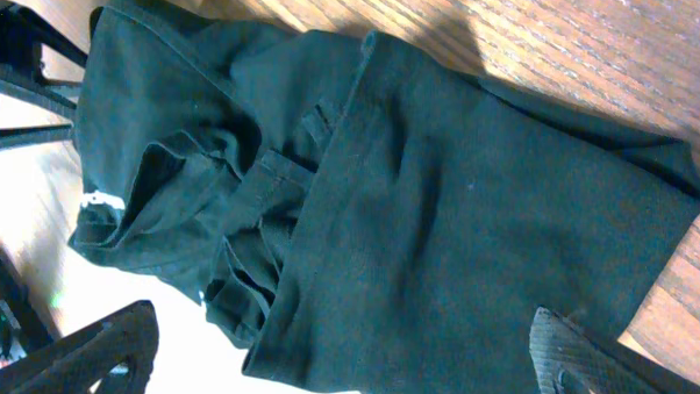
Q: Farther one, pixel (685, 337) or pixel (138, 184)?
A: pixel (138, 184)
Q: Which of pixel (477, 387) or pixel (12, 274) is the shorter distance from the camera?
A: pixel (477, 387)
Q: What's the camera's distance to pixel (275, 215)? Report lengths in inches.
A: approx. 9.1 inches
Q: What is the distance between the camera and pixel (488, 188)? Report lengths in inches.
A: approx. 7.8 inches
